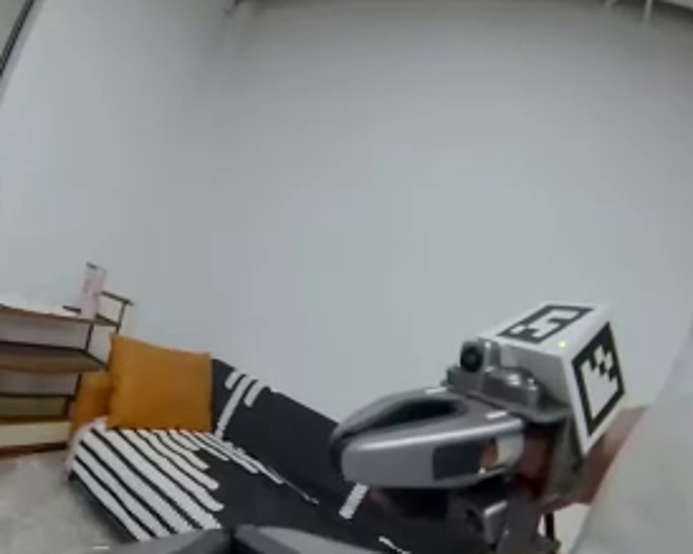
1. Find the distance between the surface at column 360, row 213 and the camera.
a: 3.46 m
b: 1.63 m
b
2. Work out how far the surface at column 489, row 104 is from the camera's viewpoint.
a: 1.55 m
b: 2.78 m
c: 5.00 m
a
3. Quick one: the surface at column 24, row 497 nearer the lens than the surface at column 357, row 165?
a: Yes
b: No
a
4. Relative to the camera, is the surface at column 236, row 39 farther off than the surface at column 249, row 476?
a: Yes
b: No
a
5. Can you tell how far the surface at column 431, row 196 is from the camera?
a: 1.55 m
b: 1.01 m
a
